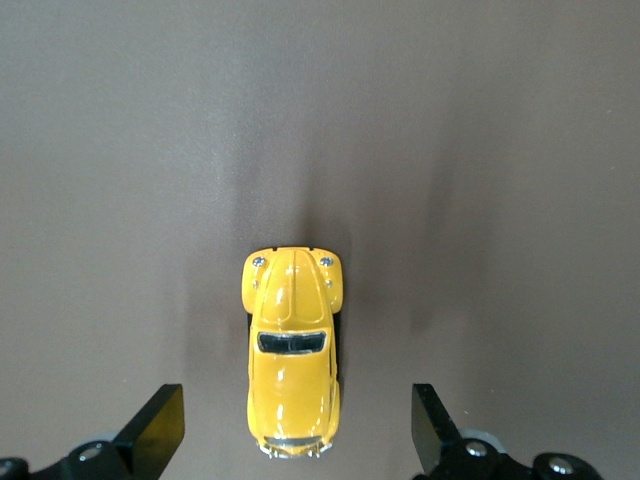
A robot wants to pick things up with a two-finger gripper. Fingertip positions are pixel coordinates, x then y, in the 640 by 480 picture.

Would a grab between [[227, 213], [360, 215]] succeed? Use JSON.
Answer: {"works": false, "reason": "misses"}

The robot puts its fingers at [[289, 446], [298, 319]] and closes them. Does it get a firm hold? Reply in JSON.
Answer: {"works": false, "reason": "finger_hits_object"}

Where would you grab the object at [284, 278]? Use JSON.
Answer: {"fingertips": [[230, 346], [357, 346]]}

